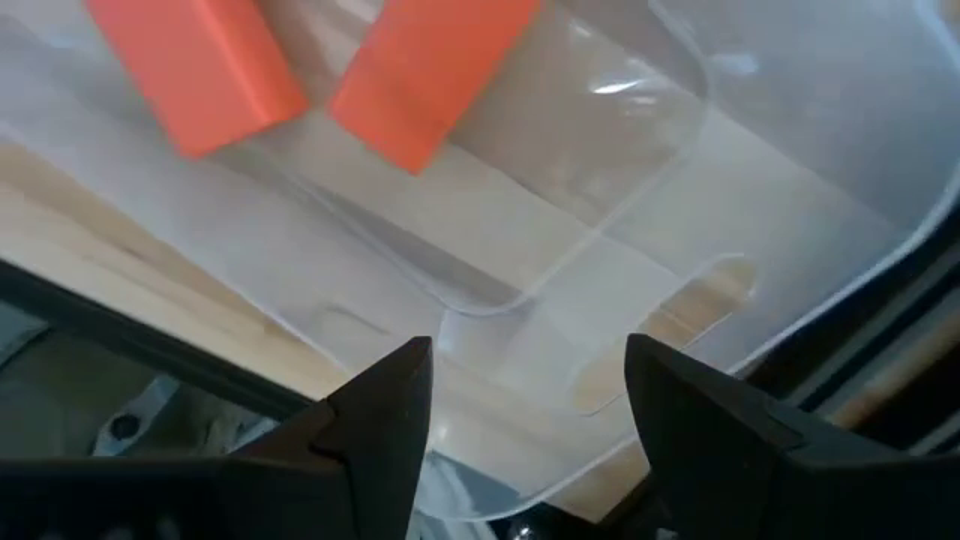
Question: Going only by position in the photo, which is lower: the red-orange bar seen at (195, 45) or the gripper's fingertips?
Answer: The gripper's fingertips are lower in the photo.

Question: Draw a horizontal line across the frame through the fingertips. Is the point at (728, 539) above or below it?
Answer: In the frame, the point at (728, 539) is below the fingertips.

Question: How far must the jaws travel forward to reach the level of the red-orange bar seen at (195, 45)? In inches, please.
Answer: Roughly 1.4 in.

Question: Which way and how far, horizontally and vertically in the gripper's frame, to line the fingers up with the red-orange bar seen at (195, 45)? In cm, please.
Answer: Move the gripper 8.4 cm left and 6.6 cm up.

